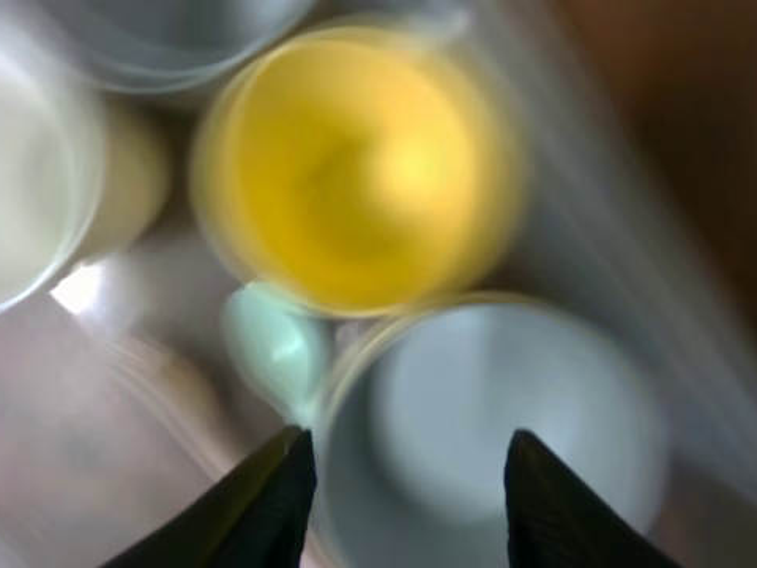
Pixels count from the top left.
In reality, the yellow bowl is 73mm wide.
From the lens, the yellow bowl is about 146mm away.
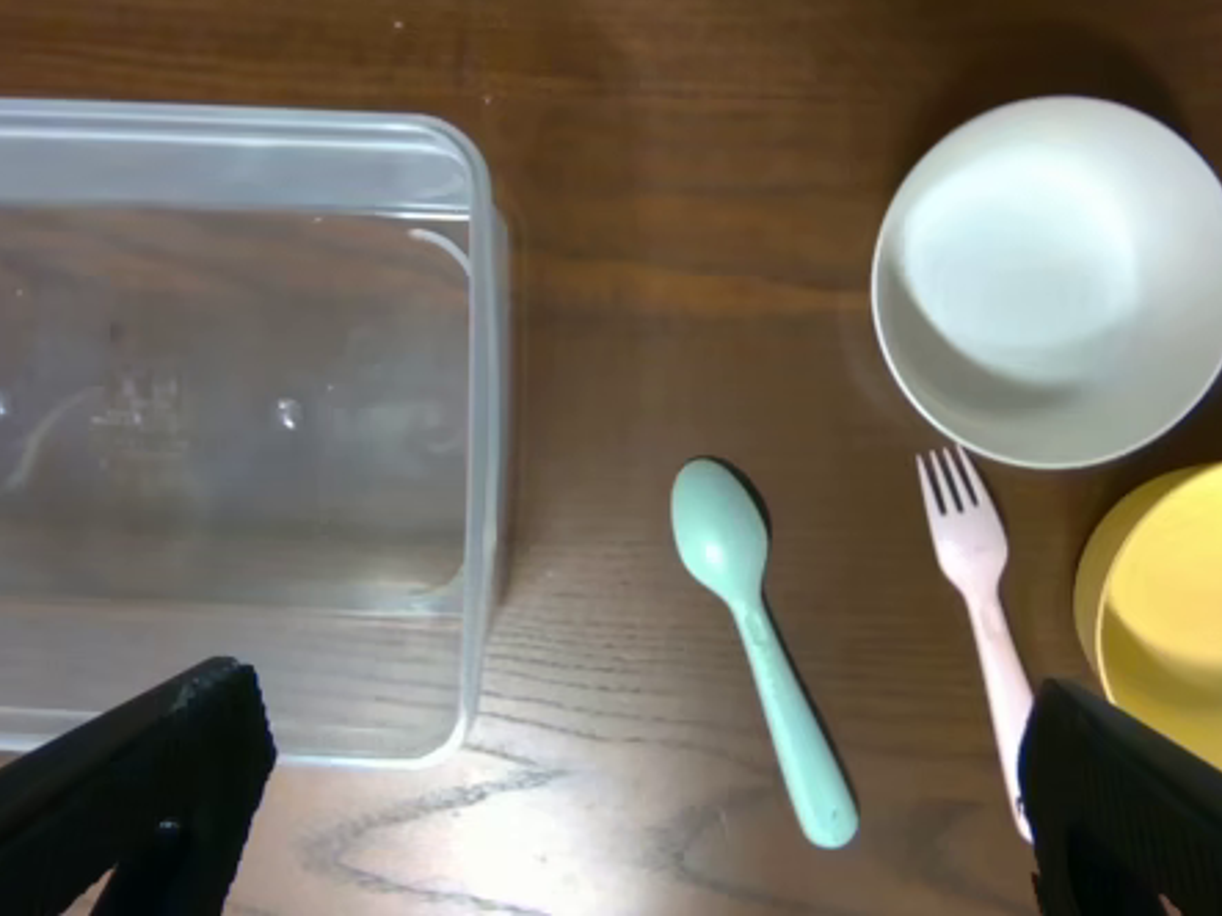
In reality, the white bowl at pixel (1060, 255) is 118mm wide.
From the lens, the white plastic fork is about 335mm away.
